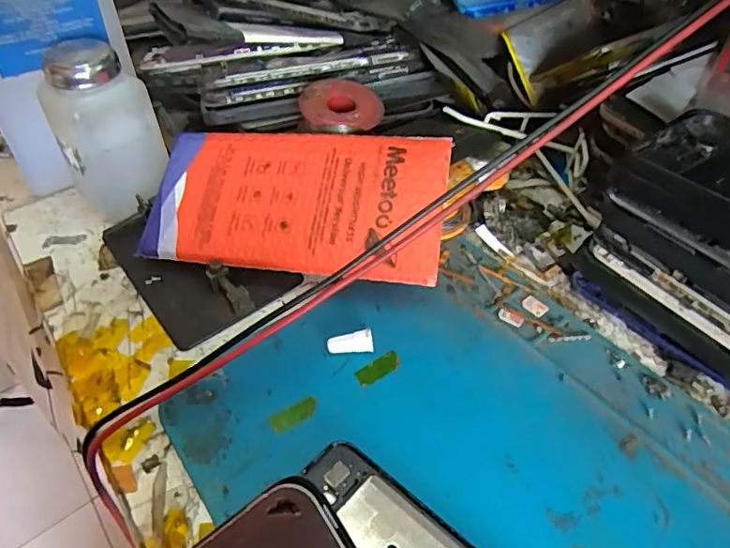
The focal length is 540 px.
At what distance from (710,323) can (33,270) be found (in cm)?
36.1

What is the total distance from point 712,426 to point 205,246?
10.20 inches

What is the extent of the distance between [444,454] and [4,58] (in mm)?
336

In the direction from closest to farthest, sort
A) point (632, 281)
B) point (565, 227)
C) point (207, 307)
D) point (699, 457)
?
point (699, 457) → point (632, 281) → point (207, 307) → point (565, 227)

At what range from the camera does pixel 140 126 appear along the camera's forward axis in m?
0.315

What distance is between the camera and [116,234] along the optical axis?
0.329m

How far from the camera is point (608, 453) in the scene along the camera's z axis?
0.765 ft

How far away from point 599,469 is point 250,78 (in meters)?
0.297

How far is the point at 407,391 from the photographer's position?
0.254 meters

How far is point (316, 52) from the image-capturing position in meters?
0.389

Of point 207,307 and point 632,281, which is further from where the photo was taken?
point 207,307

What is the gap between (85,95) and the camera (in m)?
0.295

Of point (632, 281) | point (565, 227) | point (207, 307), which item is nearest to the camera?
point (632, 281)

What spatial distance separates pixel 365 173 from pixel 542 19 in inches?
7.97

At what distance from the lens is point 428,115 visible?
0.386m

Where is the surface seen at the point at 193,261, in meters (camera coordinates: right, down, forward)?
(-0.098, -0.007, 0.300)

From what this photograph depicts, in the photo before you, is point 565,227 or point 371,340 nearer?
point 371,340

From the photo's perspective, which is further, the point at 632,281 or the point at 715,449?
the point at 632,281

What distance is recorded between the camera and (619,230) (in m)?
0.259

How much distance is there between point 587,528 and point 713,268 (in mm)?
115

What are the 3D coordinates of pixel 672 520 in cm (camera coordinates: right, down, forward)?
(11.8, 9.5, 21.5)

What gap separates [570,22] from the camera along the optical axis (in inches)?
15.59

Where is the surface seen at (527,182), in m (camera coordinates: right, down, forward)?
(0.108, -0.061, 0.366)
